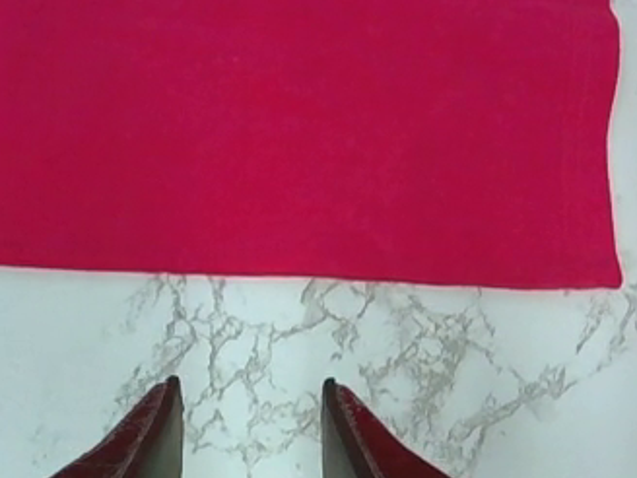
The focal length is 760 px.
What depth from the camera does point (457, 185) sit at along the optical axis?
334 mm

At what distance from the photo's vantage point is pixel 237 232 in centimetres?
31.0

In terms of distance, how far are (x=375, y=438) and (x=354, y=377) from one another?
193 mm

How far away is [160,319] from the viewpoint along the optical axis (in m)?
0.30

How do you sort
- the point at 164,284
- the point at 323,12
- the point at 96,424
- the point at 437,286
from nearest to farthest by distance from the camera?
1. the point at 96,424
2. the point at 164,284
3. the point at 437,286
4. the point at 323,12

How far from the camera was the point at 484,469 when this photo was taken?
0.30 meters

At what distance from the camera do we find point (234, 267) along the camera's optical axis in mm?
306

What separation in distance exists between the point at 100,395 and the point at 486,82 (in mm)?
215

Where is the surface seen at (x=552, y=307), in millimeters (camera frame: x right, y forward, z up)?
(99, 328, -30)

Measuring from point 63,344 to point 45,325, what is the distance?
10 millimetres

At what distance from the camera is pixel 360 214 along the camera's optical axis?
1.055ft

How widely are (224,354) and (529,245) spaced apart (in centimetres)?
13.8

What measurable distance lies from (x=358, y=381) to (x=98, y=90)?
0.530 feet

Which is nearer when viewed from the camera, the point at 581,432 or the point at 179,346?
the point at 179,346

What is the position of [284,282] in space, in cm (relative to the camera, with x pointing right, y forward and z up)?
(-1.4, 31.0, -1.8)

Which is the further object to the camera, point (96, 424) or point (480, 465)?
point (480, 465)

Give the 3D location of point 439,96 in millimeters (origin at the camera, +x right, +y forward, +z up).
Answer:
(53, 345, 62)

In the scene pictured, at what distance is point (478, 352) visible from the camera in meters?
0.32

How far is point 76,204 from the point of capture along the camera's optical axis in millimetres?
301

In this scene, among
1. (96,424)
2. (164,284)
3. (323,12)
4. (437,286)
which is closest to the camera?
(96,424)

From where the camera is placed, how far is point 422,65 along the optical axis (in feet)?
1.14

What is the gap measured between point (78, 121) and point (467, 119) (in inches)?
6.57

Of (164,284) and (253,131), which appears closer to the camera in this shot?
(164,284)
